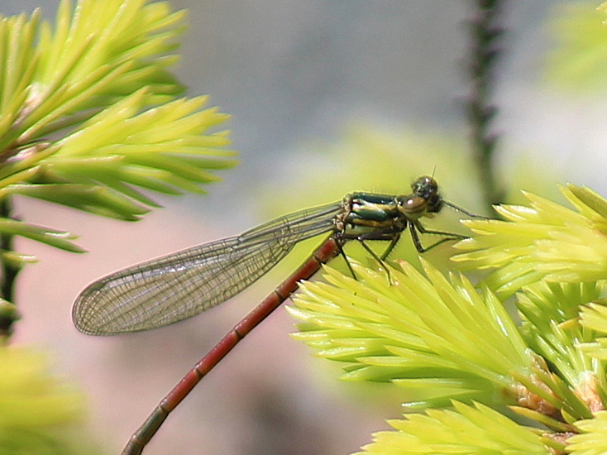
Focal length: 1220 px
Quick one: depth of the spruce branch at (412,329)? Give it in inches. Answer: 3.7
what depth is point (29,154) at
Give it in inches. Answer: 4.0
Tell me the distance from the viewpoint to point (87,40). Give it in inches. Answer: 4.1
Please report the distance between the lens and point (167,151). Give it in inches. Answer: 4.0
Camera-to-point (157,135) range? Give it in inches. Answer: 4.1
Work out how far point (87,40) is from the spruce branch at (412,329). Give it in inches. Answer: 1.5
If you stretched a string from point (157,135) straight to point (29,154), how long would it be? Give it in inches. Answer: 0.4
